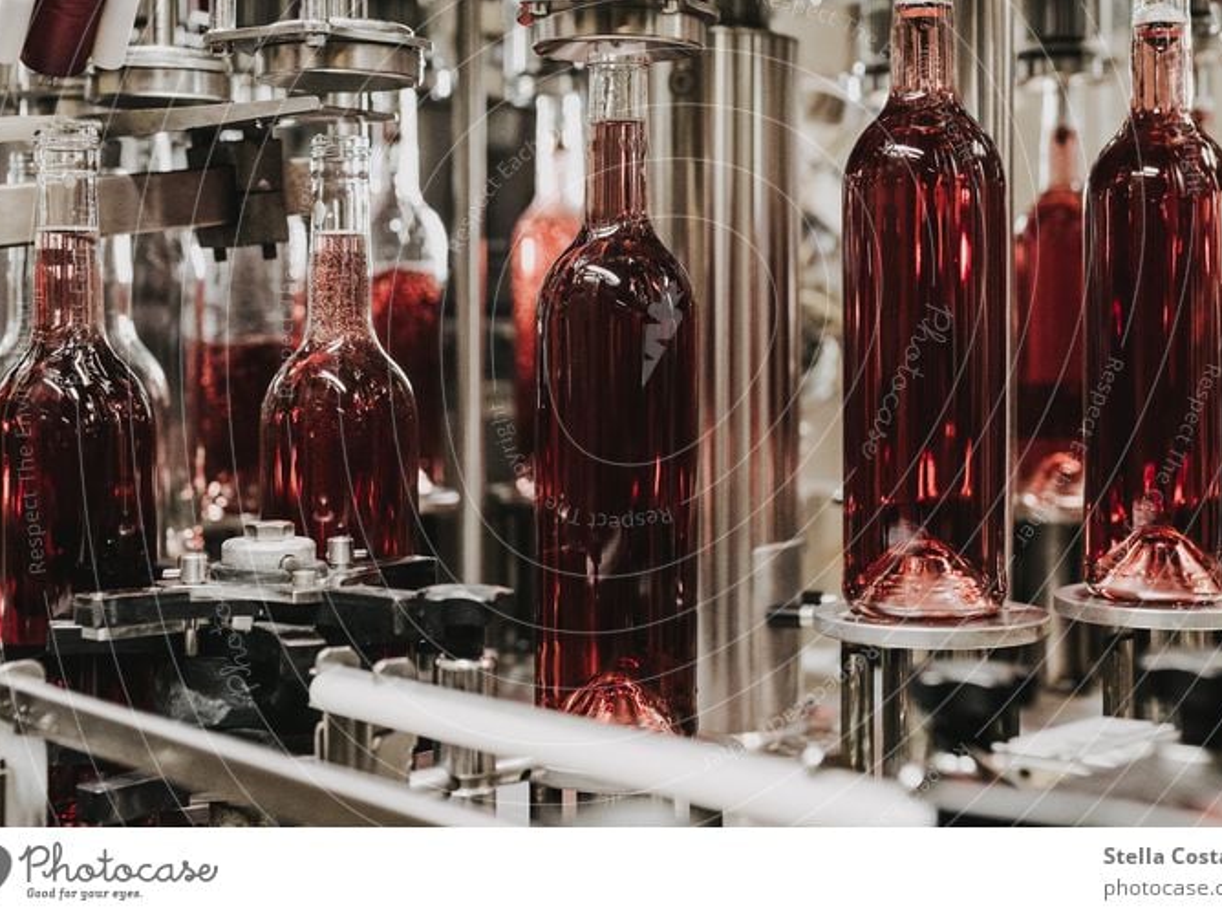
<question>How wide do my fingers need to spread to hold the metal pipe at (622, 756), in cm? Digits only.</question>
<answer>2.4</answer>
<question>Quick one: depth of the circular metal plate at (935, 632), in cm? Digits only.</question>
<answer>112.0</answer>
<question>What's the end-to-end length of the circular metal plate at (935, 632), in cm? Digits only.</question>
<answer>9.6</answer>
